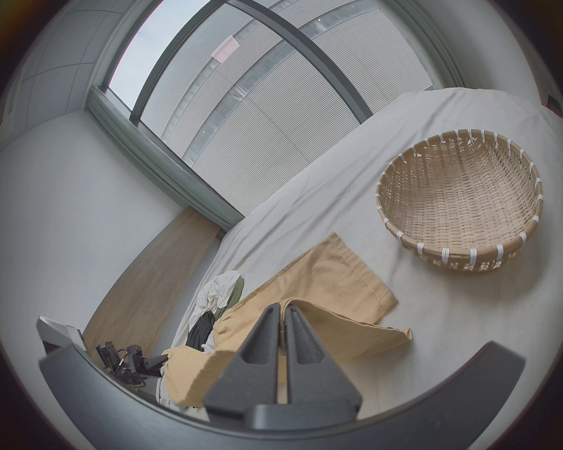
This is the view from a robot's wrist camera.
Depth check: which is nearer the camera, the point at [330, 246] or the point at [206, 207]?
Going with the point at [330, 246].

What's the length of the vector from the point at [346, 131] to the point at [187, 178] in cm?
The distance is about 138.4 cm.

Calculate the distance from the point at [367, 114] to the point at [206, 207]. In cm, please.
That's roughly 154.3 cm.

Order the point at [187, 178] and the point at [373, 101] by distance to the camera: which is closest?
The point at [373, 101] sits closer.

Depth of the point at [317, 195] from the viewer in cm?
About 59.6 cm from the camera.

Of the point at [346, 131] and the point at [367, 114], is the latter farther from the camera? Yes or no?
No.

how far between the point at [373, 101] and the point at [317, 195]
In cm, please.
Roughly 94.3 cm.

